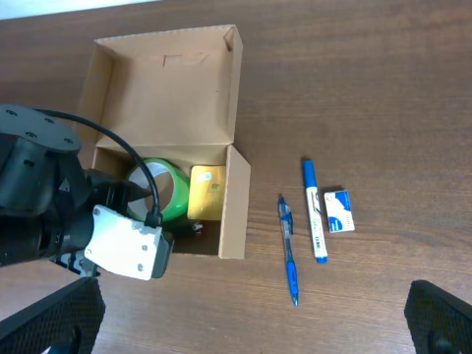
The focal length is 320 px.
Input: Seen from the camera, in which direction would pushing the green tape roll sideways never bring it nearer to the blue cap at pixel x=308, y=163: right or left?
Output: Left
Input: Pushing the green tape roll over toward the blue cap at pixel x=308, y=163: left or right, camera view?
Output: Right
